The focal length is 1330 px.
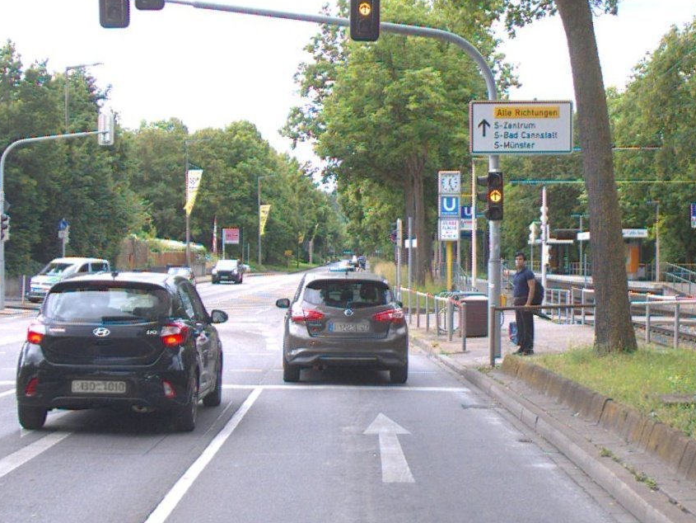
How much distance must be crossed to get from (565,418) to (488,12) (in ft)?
36.7

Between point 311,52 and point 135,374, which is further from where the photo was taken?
point 311,52

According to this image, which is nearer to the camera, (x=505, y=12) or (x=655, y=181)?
(x=505, y=12)

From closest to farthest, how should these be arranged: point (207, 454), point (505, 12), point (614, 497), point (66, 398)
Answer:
point (614, 497)
point (207, 454)
point (66, 398)
point (505, 12)

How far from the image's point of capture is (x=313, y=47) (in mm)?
59505

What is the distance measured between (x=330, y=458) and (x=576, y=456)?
2069 mm

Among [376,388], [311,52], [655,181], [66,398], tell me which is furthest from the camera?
[655,181]

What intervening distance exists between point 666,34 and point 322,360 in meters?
49.0

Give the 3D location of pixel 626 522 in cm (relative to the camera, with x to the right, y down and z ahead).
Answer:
(176, 157, 833)

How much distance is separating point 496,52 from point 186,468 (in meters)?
44.4

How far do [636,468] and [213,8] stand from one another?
15.3 meters

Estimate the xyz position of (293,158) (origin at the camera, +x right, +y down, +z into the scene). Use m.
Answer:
(-2.49, -4.54, 61.81)

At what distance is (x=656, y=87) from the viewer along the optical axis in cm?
6404

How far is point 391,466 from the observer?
10.6 meters

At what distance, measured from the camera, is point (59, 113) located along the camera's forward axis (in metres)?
59.9

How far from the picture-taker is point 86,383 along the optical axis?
1248cm

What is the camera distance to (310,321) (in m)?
17.6

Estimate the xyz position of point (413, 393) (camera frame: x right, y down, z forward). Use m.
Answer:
(0.84, 1.63, 17.21)

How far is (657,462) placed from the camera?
968 centimetres

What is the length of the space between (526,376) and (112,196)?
56.4 meters

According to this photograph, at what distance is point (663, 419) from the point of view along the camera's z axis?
10366mm

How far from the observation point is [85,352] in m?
12.6

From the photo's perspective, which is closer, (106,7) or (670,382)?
(670,382)
